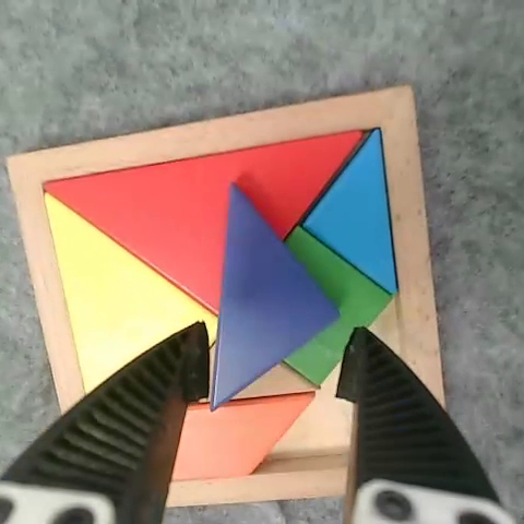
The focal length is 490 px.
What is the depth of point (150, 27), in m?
0.150
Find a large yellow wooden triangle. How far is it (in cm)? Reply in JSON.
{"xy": [111, 296], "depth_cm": 16.2}
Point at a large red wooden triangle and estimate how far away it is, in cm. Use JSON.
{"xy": [183, 209], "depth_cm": 15.4}
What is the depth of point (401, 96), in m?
0.141
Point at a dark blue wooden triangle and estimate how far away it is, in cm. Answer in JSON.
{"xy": [264, 296], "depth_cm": 15.0}
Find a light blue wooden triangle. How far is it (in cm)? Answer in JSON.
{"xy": [357, 224], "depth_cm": 14.9}
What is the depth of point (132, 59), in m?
0.153
